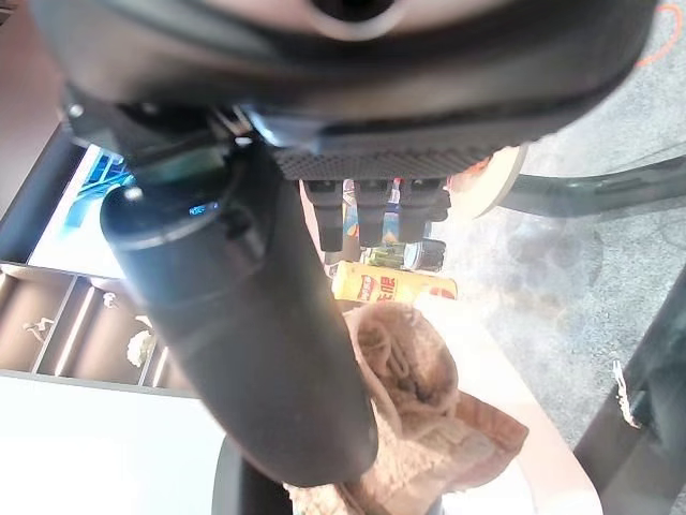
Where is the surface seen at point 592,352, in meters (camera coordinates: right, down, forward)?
(0.468, 0.160, 0.608)

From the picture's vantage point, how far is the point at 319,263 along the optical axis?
78mm

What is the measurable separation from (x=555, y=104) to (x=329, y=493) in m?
0.12

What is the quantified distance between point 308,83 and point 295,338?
0.05 m

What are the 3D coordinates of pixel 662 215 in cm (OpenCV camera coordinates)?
(52.6, -8.6, 52.8)

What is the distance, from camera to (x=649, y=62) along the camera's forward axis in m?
0.58

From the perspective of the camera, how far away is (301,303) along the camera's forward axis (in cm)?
7.2

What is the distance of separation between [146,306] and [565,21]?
0.08 meters

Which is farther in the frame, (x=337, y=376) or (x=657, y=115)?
(x=657, y=115)

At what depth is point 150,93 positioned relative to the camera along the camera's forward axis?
0.167 feet

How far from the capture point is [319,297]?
7.6 cm

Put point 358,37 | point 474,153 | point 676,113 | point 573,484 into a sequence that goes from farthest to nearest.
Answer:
point 676,113 → point 573,484 → point 474,153 → point 358,37

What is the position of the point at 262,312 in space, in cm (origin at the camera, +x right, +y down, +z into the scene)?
(-1.7, 0.9, 6.6)

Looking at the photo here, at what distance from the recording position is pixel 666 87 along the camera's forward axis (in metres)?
0.55

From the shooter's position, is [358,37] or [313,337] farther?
[313,337]

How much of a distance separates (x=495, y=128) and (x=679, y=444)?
0.30 metres

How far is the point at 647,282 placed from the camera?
1.781ft

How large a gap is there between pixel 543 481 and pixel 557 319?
1.760ft

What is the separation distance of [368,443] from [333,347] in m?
0.04

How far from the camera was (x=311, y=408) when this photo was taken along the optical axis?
81 millimetres

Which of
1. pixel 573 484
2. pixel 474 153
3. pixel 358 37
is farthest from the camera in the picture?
pixel 573 484

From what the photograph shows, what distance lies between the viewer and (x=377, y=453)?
106 millimetres

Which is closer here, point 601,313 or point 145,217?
point 145,217
